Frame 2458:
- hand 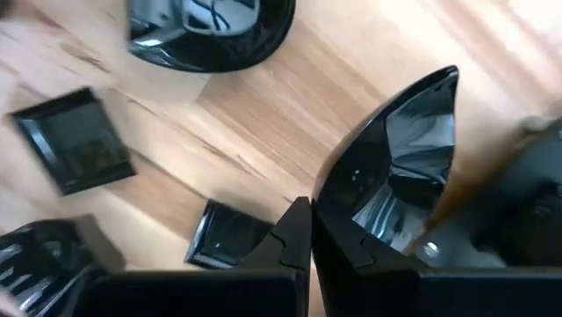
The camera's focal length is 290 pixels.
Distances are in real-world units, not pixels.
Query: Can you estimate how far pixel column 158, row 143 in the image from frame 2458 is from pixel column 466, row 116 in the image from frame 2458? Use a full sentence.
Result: The direct distance between pixel column 466, row 116 in the image from frame 2458 and pixel column 158, row 143 in the image from frame 2458 works out to 21.0 cm.
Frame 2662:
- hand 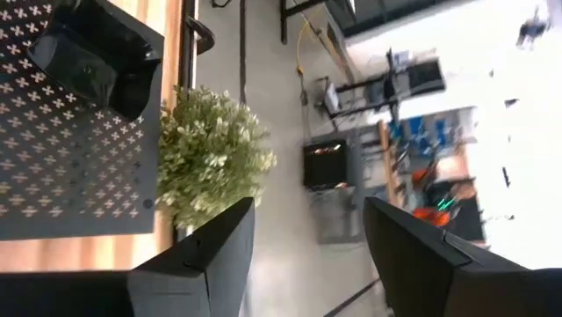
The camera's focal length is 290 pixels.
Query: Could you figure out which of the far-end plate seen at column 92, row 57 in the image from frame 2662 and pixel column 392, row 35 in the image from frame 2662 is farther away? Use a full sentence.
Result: Seen from the camera, of the far-end plate seen at column 92, row 57 in the image from frame 2662 and pixel column 392, row 35 in the image from frame 2662 the further one is pixel column 392, row 35 in the image from frame 2662.
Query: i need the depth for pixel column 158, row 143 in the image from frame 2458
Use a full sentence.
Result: The distance between the lens and pixel column 158, row 143 in the image from frame 2458 is 20.2 cm.
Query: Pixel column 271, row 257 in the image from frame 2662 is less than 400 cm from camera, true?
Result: Yes
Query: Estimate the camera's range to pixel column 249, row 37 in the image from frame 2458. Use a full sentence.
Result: Seen from the camera, pixel column 249, row 37 in the image from frame 2458 lies at a depth of 16.8 cm.
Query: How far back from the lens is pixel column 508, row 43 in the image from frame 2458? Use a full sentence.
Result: Relative to the camera, pixel column 508, row 43 in the image from frame 2458 sits at a depth of 16.9 cm.
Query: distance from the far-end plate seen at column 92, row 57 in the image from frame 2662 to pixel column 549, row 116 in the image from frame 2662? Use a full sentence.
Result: Pixel column 549, row 116 in the image from frame 2662 lies at a distance from the far-end plate seen at column 92, row 57 in the image from frame 2662 of about 513.8 cm.
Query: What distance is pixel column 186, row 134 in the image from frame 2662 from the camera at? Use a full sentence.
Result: The range from the camera to pixel column 186, row 134 in the image from frame 2662 is 32.1 cm.
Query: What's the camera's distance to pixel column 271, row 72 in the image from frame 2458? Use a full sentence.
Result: The distance between the lens and pixel column 271, row 72 in the image from frame 2458 is 18.2 cm.
